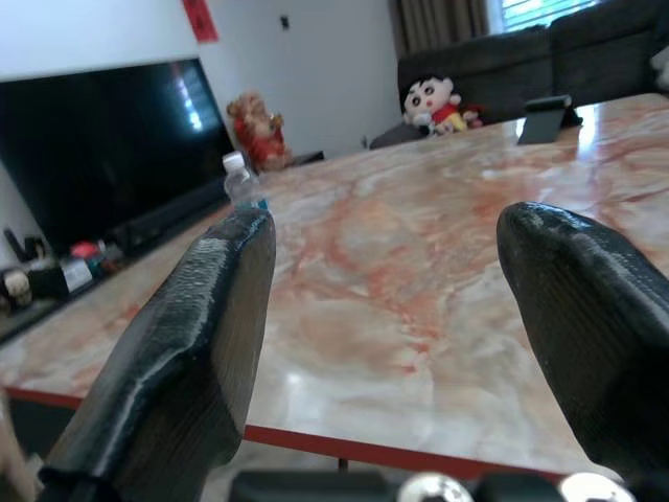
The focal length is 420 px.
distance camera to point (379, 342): 342 millimeters.
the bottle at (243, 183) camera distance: 633 millimeters.
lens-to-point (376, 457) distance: 253 millimeters.
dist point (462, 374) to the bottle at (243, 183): 449 millimeters.
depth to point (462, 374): 284 millimeters.
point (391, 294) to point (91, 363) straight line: 335 millimeters.
